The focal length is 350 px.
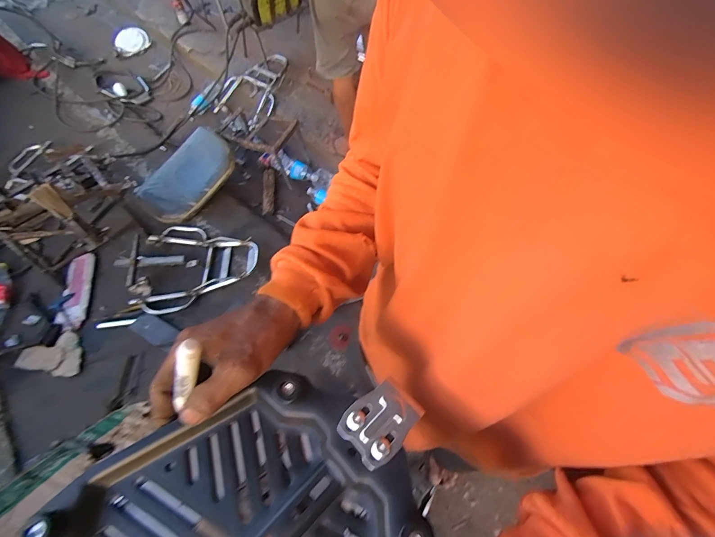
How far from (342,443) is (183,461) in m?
0.13

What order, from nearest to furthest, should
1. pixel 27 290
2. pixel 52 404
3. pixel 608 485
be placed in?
1. pixel 608 485
2. pixel 52 404
3. pixel 27 290

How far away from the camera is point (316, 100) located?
2.01m

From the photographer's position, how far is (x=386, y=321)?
0.37 meters

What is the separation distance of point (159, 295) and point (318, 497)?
4.551 ft

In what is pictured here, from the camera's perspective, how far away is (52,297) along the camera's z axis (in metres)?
1.42

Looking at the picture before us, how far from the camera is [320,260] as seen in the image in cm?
33.2

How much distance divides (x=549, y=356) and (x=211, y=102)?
2.48 metres

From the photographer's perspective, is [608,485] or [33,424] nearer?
[608,485]

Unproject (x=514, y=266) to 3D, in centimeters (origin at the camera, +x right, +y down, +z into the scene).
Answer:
(8.6, -0.1, 19.4)

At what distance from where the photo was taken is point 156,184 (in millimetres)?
1701

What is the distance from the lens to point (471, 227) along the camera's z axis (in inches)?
8.13

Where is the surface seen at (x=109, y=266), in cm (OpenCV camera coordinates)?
(-107.7, -1.1, 153.5)

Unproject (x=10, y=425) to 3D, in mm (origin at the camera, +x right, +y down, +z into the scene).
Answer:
(-1140, 514, 1161)

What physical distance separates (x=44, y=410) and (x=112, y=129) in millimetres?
1589

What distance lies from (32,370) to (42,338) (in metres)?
0.12

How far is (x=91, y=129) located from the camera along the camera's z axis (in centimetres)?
205.3

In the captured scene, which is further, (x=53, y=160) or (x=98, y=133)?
(x=98, y=133)

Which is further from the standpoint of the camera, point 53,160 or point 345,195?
point 53,160

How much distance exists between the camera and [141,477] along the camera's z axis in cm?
27.7

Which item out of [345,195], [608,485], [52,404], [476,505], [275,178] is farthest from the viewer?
[275,178]

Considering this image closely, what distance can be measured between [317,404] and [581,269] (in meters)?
0.21

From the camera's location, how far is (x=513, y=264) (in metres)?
0.19
